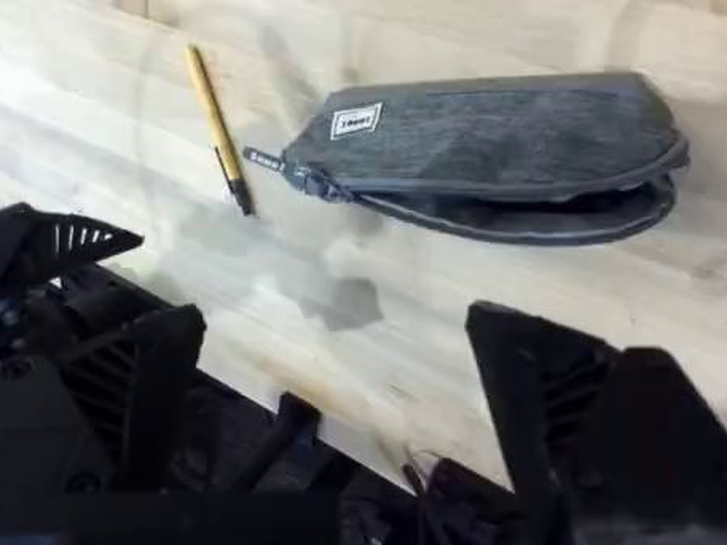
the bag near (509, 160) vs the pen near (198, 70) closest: the bag
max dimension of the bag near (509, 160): 220 mm
